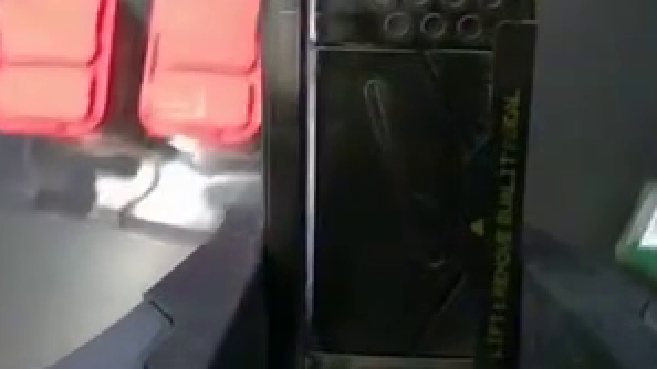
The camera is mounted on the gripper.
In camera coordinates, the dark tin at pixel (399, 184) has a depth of 3.3 in.
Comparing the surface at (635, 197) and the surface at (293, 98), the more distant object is the surface at (635, 197).
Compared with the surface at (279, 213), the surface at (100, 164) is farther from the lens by 10.4 in.
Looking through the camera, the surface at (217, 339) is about 2.6 in away.
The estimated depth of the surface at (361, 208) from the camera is 3.4 in.
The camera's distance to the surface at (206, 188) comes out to 13.9 in.
